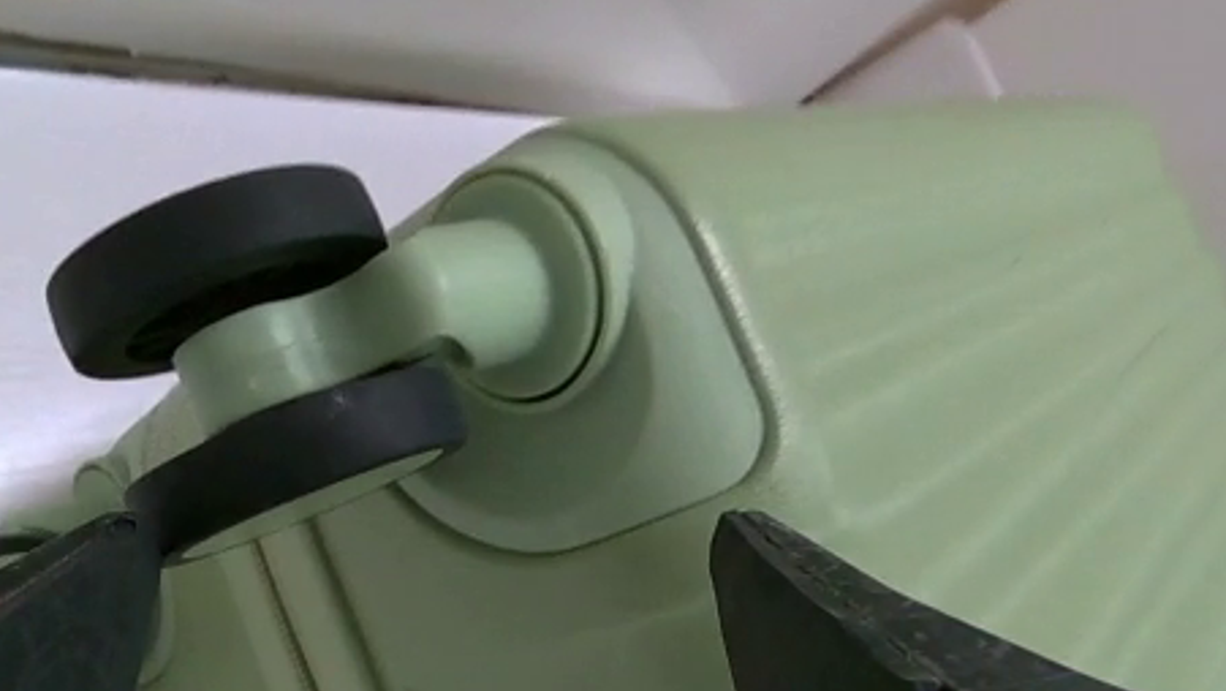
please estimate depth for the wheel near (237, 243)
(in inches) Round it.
6 inches or so.
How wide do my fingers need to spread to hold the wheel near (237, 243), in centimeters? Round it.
Something like 2 centimeters.
